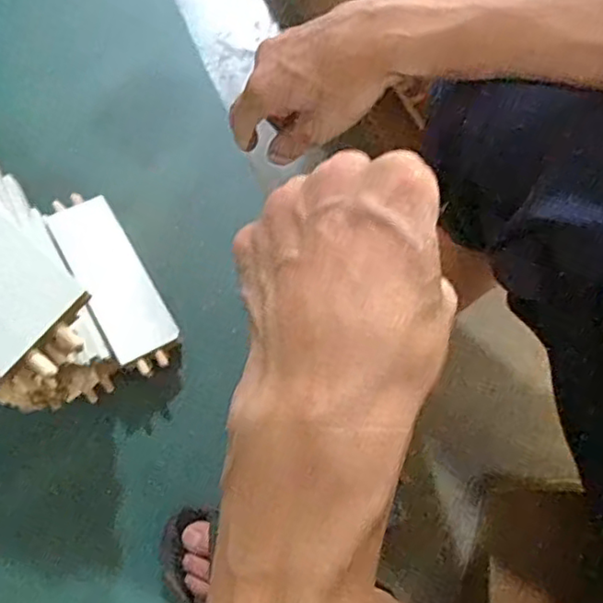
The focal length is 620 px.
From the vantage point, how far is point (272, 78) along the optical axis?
1.305ft

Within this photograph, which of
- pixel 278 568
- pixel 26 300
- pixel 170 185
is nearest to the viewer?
pixel 278 568

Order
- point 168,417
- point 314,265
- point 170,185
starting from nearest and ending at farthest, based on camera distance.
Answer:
point 314,265 < point 168,417 < point 170,185

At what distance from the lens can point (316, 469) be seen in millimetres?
185

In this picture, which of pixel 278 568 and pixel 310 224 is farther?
pixel 310 224

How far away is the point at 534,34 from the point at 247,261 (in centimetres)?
20.5

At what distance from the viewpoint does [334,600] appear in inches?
6.90

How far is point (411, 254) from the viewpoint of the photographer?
207mm

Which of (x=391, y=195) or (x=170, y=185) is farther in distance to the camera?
(x=170, y=185)

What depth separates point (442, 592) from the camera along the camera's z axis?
718 mm

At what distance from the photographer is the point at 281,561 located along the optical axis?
0.595ft

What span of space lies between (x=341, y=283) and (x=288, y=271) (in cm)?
2.1

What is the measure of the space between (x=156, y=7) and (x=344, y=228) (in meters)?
0.697

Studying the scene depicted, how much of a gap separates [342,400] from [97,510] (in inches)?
20.33

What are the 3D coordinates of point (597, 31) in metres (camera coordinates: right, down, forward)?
(0.139, -0.128, 0.320)

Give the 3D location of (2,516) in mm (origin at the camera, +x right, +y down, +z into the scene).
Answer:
(-304, 218, 598)

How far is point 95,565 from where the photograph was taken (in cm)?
60.1

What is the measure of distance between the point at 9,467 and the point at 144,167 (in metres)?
0.366

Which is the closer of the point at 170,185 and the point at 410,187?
the point at 410,187

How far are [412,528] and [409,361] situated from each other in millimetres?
628

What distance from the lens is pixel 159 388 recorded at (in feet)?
2.126

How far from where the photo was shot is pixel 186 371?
0.651m

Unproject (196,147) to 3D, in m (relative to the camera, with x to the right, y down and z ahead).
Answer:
(-0.127, -0.185, 0.751)
